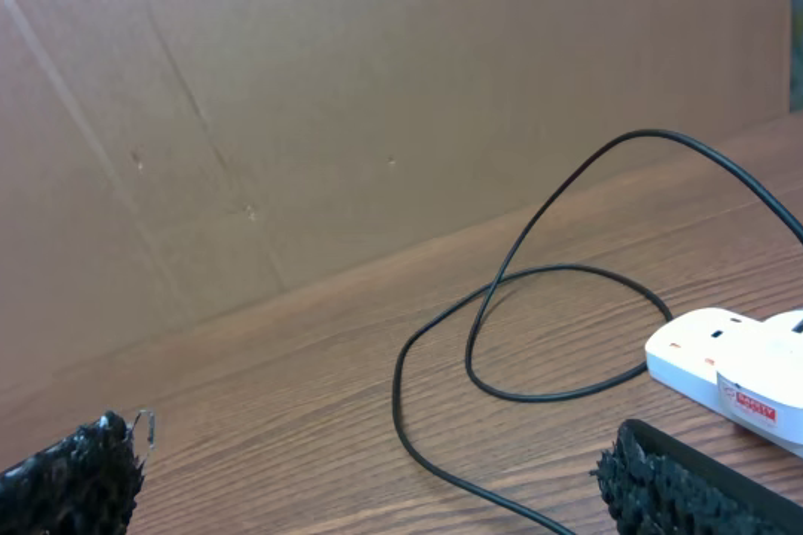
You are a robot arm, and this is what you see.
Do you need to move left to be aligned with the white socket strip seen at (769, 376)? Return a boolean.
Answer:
False
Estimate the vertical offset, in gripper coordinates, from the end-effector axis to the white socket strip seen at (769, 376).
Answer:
Down 7.1 centimetres
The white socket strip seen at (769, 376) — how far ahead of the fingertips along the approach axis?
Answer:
11.4 centimetres
